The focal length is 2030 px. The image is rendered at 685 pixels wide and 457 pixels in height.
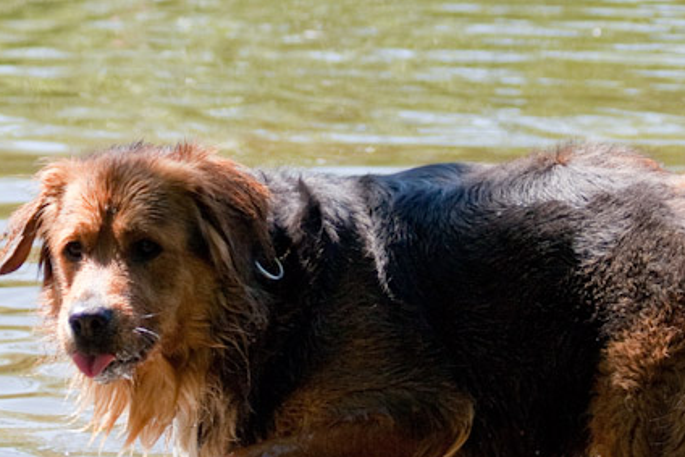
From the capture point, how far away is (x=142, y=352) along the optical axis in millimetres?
5775

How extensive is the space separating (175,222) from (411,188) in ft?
2.47

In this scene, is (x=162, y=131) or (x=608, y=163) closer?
(x=608, y=163)

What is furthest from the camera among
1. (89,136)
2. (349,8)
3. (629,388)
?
(349,8)

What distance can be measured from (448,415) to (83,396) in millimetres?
1170

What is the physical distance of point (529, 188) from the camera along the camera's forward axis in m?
5.89

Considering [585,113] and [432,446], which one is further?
[585,113]

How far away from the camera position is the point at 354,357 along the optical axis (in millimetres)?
5867

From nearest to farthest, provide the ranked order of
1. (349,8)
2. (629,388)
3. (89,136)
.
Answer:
(629,388)
(89,136)
(349,8)

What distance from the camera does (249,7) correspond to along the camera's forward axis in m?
12.8

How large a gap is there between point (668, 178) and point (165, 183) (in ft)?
4.74

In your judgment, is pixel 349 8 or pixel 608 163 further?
pixel 349 8

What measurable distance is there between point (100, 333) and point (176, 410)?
55 cm

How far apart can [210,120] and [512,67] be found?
187cm

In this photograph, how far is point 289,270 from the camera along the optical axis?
6012mm

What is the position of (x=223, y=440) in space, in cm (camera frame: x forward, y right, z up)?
(604, -35, -62)

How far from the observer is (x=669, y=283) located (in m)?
5.51

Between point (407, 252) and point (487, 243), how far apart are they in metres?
0.25

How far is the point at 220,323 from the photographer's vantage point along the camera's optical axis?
591 centimetres

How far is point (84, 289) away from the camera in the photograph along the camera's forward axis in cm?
569

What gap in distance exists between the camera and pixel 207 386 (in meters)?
5.99

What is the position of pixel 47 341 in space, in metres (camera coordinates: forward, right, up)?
(6.19, -0.88, -0.34)

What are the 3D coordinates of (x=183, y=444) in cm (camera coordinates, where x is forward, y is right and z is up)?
(617, -47, -65)
